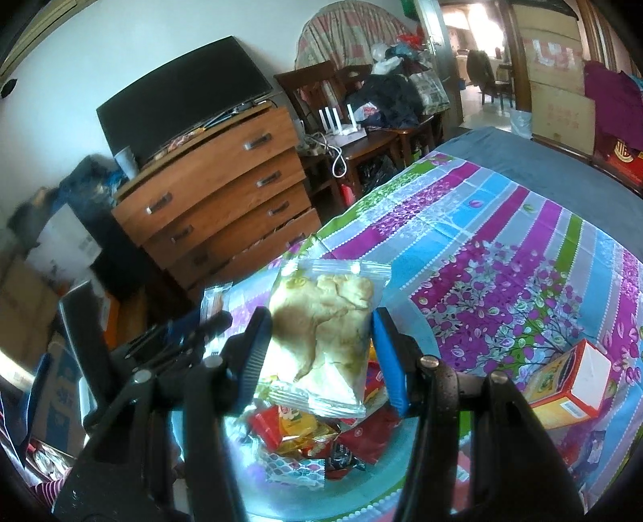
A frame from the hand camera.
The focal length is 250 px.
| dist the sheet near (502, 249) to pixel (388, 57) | 1701 millimeters |
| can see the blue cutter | N |
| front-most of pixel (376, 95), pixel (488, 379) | pixel (488, 379) |
